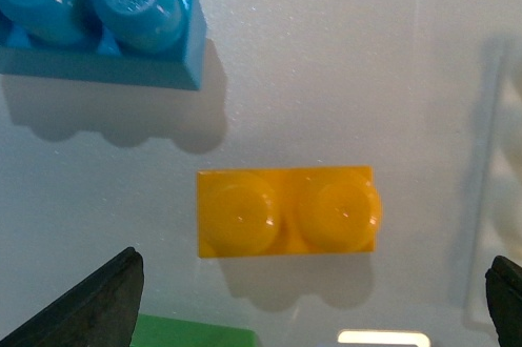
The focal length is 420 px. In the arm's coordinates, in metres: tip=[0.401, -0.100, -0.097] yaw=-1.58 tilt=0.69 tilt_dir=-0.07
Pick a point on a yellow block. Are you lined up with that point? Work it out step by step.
Yellow block: at (287, 211)
Spot straight below the gripper: (291, 260)
Error right in the picture ≈ -0.002 m
Error up in the picture ≈ 0.016 m
Picture right, in the arm's axes = (cos(yaw), sin(yaw)) = (cos(-1.58), sin(-1.58)) = (-0.009, -1.000)
Picture up, in the arm's axes = (-sin(yaw), cos(yaw)) = (1.000, -0.009)
Move = error right × picture right + error up × picture up = -0.002 × (-0.009, -1.000) + 0.016 × (1.000, -0.009) = (0.016, 0.002) m
New position = tip + move = (0.401, -0.100) + (0.016, 0.002) = (0.417, -0.098) m
Length of the move = √(0.016² + 0.002²) = 0.016 m
Lined up (within 0.02 m)? 0.016 < 0.02, so yes
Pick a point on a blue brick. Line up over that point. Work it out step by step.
Blue brick: at (69, 14)
Spot straight below the gripper: (291, 260)
Error right in the picture ≈ -0.076 m
Error up in the picture ≈ 0.078 m
Picture right, in the arm's axes = (cos(yaw), sin(yaw)) = (cos(-1.58), sin(-1.58)) = (-0.009, -1.000)
Picture up, in the arm's axes = (-sin(yaw), cos(yaw)) = (1.000, -0.009)
Move = error right × picture right + error up × picture up = -0.076 × (-0.009, -1.000) + 0.078 × (1.000, -0.009) = (0.079, 0.075) m
New position = tip + move = (0.401, -0.100) + (0.079, 0.075) = (0.480, -0.025) m
Length of the move = √(0.079² + 0.075²) = 0.109 m
Lined up to begin with (within 0.02 m)? 0.109 ≥ 0.02, so no
